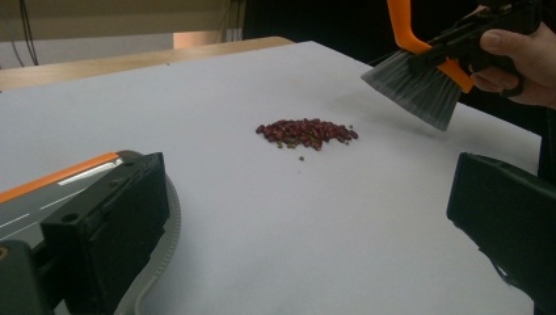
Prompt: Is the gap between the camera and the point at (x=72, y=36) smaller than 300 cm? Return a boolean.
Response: True

